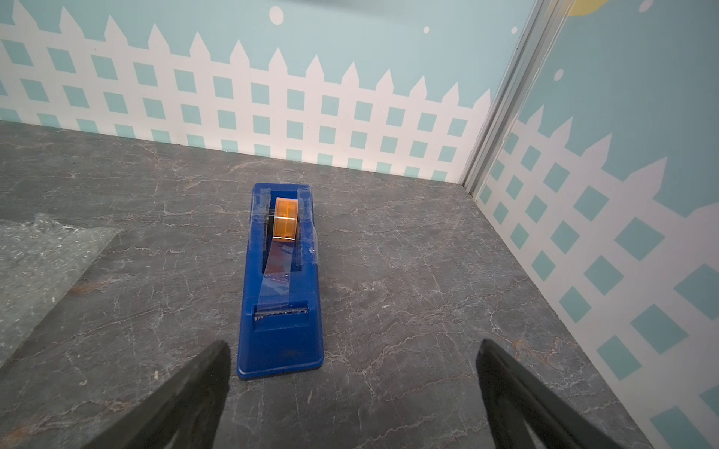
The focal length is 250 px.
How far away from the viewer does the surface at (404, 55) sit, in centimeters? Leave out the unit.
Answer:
41.2
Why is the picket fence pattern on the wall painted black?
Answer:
The picket fence pattern isn't black; it's white.
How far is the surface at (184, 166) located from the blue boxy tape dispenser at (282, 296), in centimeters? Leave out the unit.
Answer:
32.3
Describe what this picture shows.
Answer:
A blue tape dispenser stands on a dark, marbled surface in front of walls with a picket fence design, with clear plastic at the left and two dark gripper fingers at the bottom.
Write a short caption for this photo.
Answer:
Tape dispenser on a dark marbled surface
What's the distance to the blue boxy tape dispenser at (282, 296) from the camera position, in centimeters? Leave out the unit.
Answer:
16.9
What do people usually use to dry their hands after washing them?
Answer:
A towel
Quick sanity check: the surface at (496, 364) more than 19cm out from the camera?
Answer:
No.
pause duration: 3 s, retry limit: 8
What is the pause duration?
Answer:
3 seconds
